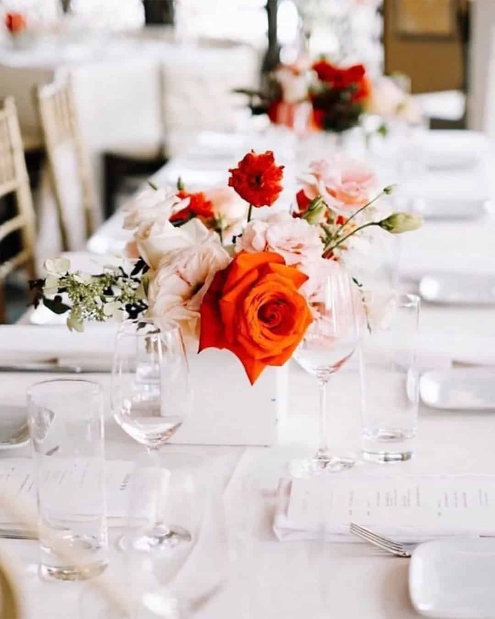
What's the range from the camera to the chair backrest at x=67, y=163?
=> about 3.31m
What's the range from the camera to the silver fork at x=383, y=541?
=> about 1.45m
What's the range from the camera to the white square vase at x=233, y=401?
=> about 1.65m
